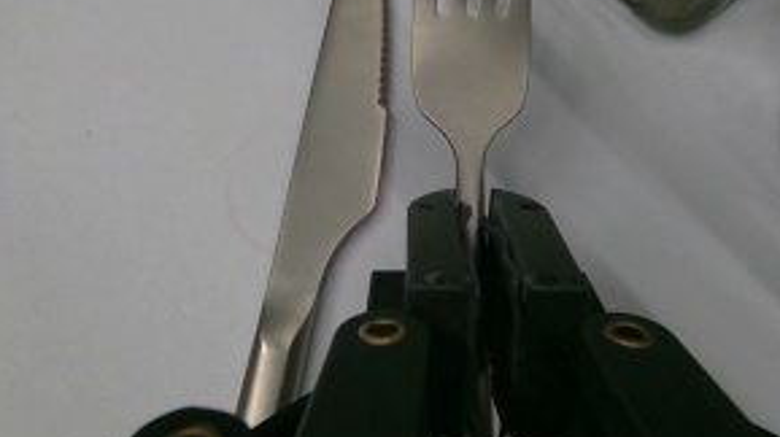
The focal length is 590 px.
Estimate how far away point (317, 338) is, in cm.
12.7
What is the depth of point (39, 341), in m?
0.131
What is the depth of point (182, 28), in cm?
16.0
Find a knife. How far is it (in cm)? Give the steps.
Location: (330, 176)
Edges: (295, 155), (379, 175)
Apparent size = √((379 − 295)² + (175 − 155)²) = 86 px
Physical size ≈ 2.1 cm
Distance from the camera = focal length × physical size / apparent size = 590 × 2.1 / 86 = 14.4 cm
